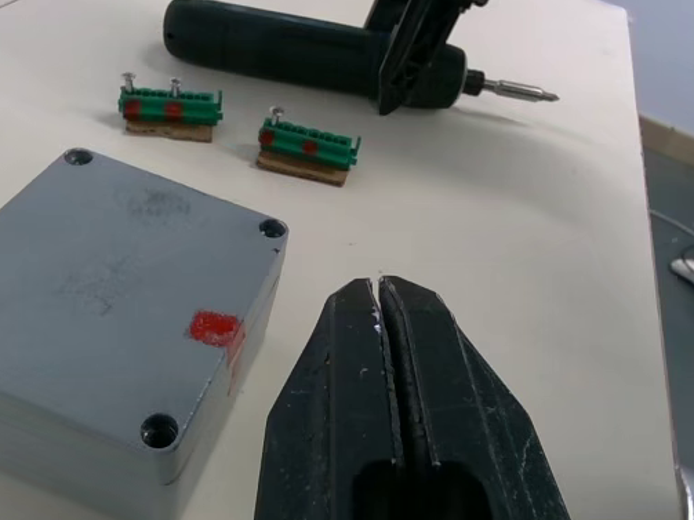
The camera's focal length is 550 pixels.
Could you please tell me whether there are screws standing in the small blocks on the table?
Yes, there are.

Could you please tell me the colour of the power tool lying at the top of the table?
Black

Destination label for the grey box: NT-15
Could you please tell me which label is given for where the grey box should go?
The grey box should go to the place labelled NT-15.

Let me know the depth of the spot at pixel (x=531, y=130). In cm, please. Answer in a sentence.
In camera coordinates, the spot at pixel (x=531, y=130) has a depth of 34.7 cm.

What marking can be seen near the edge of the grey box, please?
A red painted patch

